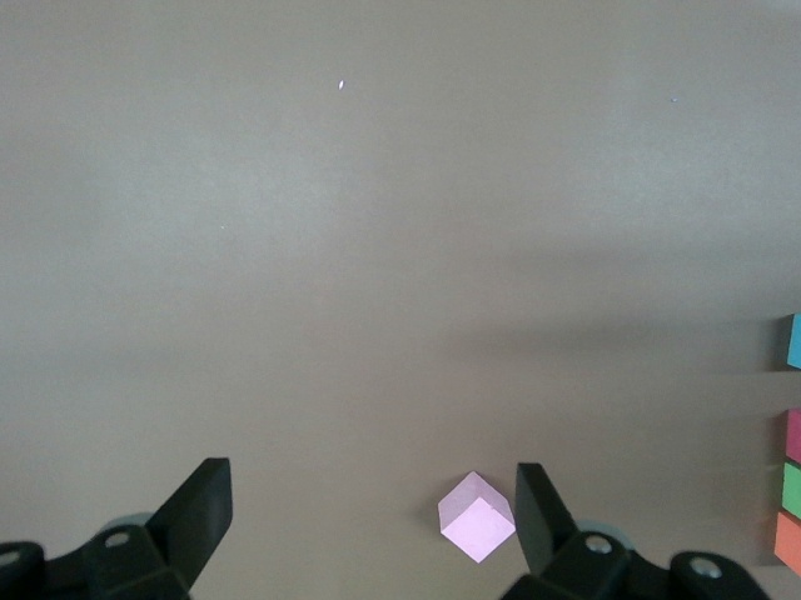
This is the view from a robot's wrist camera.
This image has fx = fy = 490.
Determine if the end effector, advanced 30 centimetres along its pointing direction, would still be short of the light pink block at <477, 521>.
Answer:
Yes.
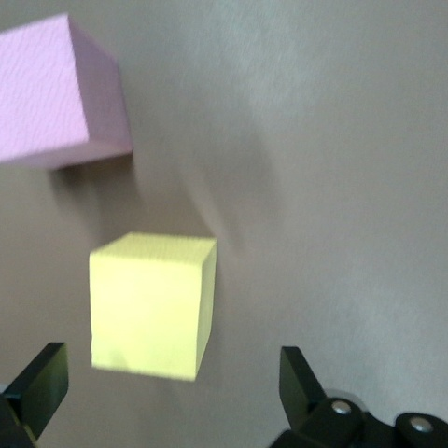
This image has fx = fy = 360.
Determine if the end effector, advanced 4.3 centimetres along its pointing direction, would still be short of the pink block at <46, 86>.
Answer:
No.
